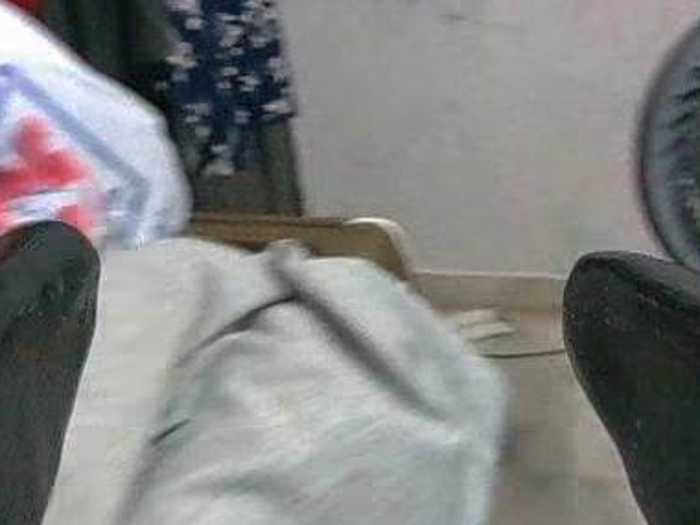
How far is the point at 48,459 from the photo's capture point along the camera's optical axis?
87mm

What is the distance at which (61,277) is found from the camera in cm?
8.6

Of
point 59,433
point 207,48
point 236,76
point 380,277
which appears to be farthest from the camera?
point 236,76

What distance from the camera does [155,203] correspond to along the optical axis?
414mm

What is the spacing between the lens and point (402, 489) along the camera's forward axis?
0.30 meters

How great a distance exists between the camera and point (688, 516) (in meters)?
0.08

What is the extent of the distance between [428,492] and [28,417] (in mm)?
250

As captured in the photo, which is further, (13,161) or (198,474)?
(13,161)

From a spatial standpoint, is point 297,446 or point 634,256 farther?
point 297,446

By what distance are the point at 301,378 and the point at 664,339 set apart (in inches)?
8.87

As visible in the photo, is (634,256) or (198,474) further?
(198,474)

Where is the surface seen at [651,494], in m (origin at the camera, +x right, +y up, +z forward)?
(0.034, -0.026, 0.088)

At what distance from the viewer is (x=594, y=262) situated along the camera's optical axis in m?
0.10

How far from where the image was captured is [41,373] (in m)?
0.08

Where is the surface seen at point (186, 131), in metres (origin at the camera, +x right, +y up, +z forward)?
(-0.217, 0.173, 0.970)

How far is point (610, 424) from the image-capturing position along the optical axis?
0.320ft

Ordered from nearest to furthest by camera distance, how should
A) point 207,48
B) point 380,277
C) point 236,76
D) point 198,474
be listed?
1. point 198,474
2. point 380,277
3. point 207,48
4. point 236,76

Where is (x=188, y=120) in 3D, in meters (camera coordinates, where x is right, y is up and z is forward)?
(-0.212, 0.186, 0.957)

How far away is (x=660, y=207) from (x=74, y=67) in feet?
1.43

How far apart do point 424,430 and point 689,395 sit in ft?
0.79

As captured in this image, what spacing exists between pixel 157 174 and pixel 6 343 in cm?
37.1

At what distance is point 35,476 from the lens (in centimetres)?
8.2
